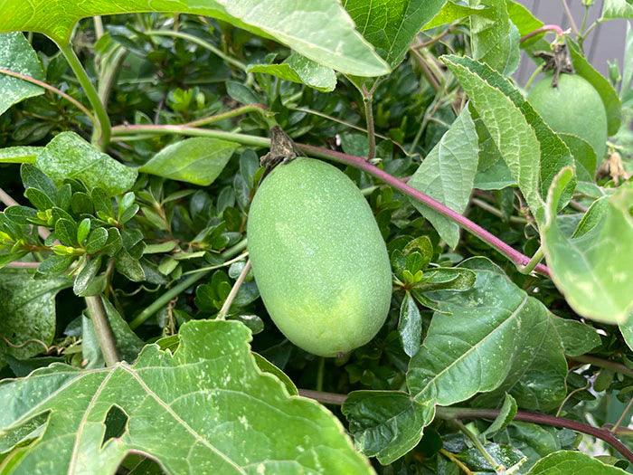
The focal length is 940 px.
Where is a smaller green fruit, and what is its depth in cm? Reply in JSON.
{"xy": [572, 109], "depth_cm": 42.4}
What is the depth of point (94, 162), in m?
0.344
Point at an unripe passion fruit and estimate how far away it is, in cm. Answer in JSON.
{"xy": [319, 258], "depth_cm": 31.4}
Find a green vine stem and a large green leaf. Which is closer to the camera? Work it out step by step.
Green vine stem: at (347, 161), depth ≈ 36.7 cm
Large green leaf: at (463, 361), depth ≈ 32.8 cm
Comparison: 32.8 < 36.7
Answer: large green leaf
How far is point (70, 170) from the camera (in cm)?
34.2
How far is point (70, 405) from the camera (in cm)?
30.2
